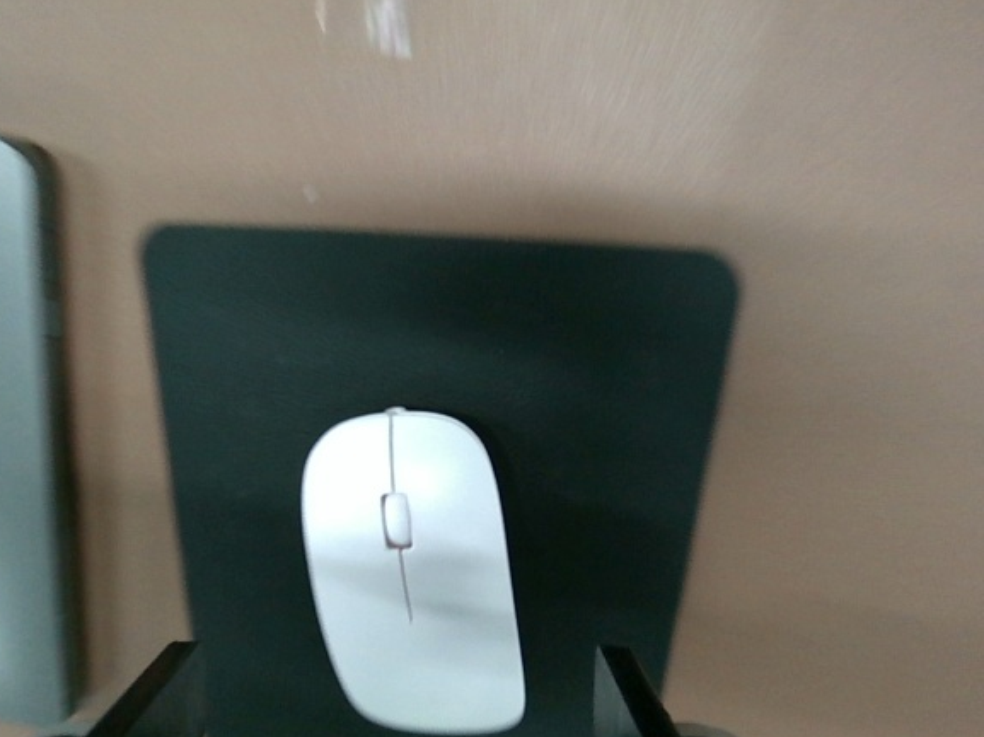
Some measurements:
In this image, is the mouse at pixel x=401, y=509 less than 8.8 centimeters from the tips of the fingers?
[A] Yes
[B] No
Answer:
[A]
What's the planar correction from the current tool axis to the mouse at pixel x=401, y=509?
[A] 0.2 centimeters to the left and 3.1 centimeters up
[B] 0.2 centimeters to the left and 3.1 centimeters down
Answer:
[A]
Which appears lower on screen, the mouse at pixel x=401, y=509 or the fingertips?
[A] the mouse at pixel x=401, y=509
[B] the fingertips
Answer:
[B]
